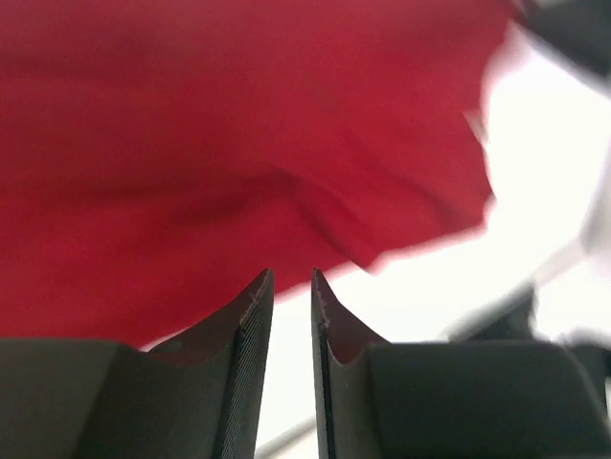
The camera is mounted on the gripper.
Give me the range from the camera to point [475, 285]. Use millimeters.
462 millimetres.
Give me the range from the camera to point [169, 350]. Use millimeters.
72 millimetres.
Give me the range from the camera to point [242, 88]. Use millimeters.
211 millimetres.
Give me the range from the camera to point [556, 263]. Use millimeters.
589 millimetres.
